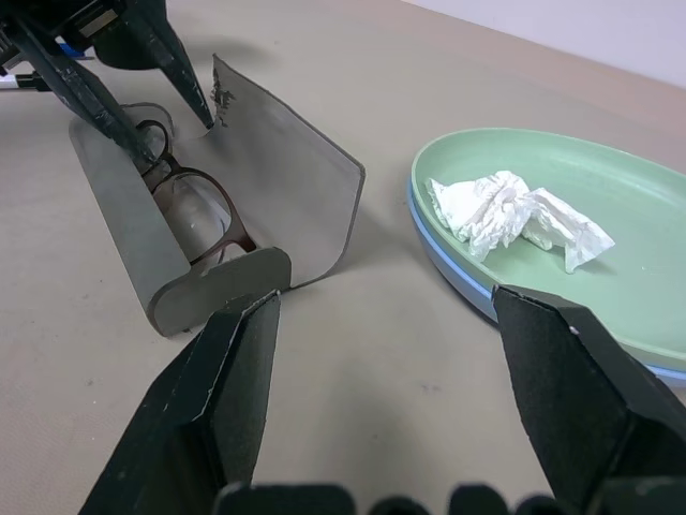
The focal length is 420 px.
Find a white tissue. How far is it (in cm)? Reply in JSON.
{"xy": [487, 211], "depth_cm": 19.7}
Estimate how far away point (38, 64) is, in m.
0.174
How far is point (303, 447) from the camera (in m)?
0.135
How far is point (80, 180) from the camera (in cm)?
22.7
